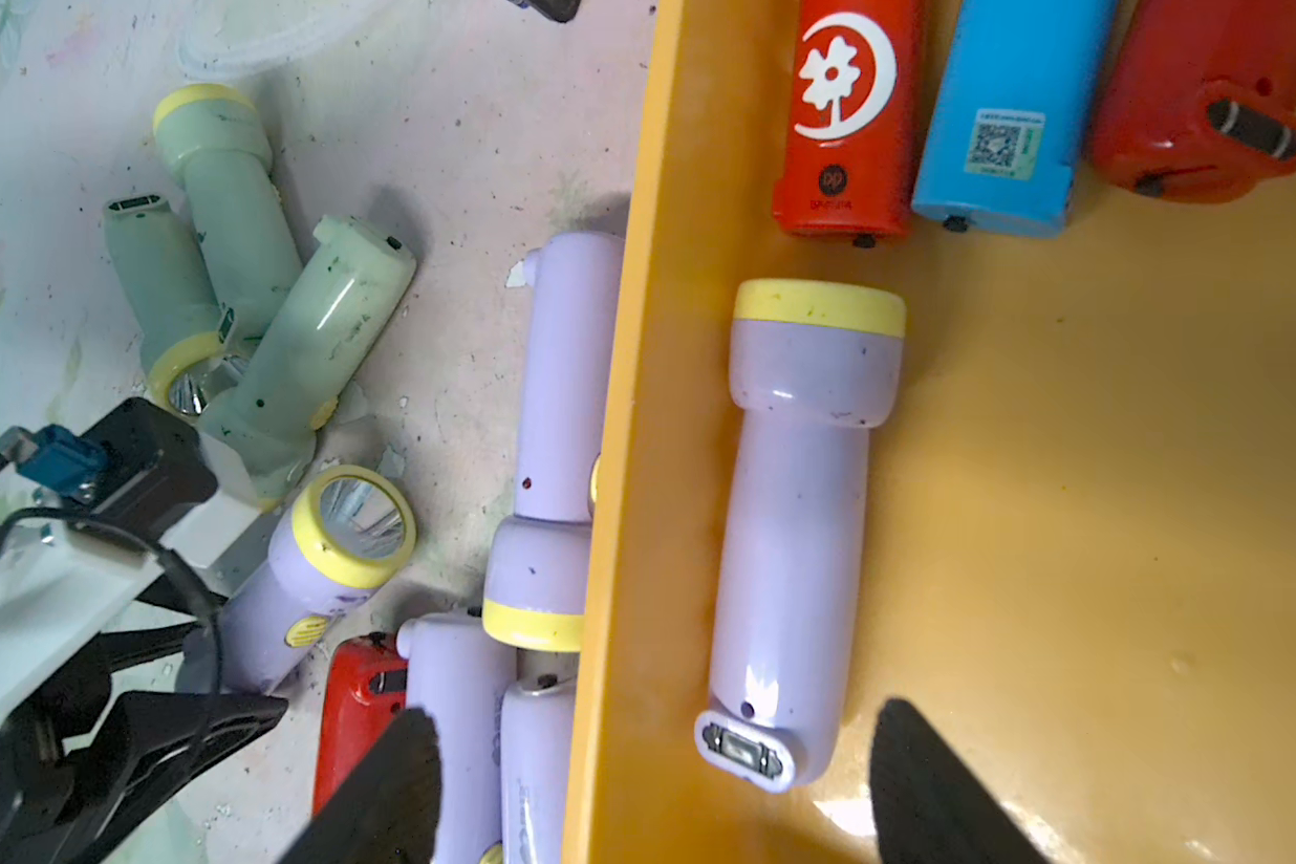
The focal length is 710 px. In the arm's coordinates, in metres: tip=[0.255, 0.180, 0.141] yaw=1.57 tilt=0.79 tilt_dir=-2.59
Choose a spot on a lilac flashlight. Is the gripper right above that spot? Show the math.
Lilac flashlight: at (818, 339)
Going straight down, the gripper lands at: (817, 613)
Error right in the image ~ 0.006 m
Error up in the image ~ 0.062 m
Image right, in the arm's axes = (cos(yaw), sin(yaw)) = (cos(1.57), sin(1.57)) = (0.001, 1.000)
Image up, in the arm's axes = (-sin(yaw), cos(yaw)) = (-1.000, 0.001)
Move = error right * image right + error up * image up = 0.006 * (0.001, 1.000) + 0.062 * (-1.000, 0.001) = (-0.062, 0.006) m
Target = tip + move = (0.255, 0.180) + (-0.062, 0.006) = (0.193, 0.186) m
Length of the move = sqrt((-0.062)**2 + 0.006**2) = 0.062 m
Lined up (within 0.02 m)? 0.062 >= 0.02, so no
